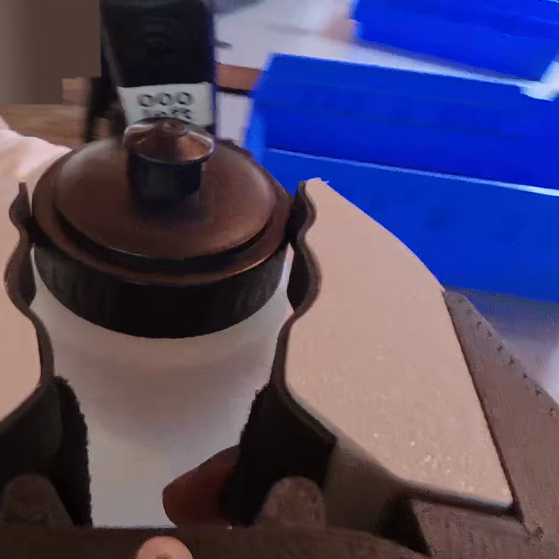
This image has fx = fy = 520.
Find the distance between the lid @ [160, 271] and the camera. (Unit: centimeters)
It's about 10.7 centimeters away.
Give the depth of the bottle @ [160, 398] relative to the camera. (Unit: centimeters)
Somewhere near 27.6 centimeters.
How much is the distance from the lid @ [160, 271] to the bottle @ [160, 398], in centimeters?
Around 18.5 centimeters.
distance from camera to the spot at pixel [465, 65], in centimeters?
I'd estimate 79.6 centimeters.
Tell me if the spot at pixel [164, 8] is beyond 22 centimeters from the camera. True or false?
False
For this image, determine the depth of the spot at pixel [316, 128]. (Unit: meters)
Its depth is about 0.561 meters.
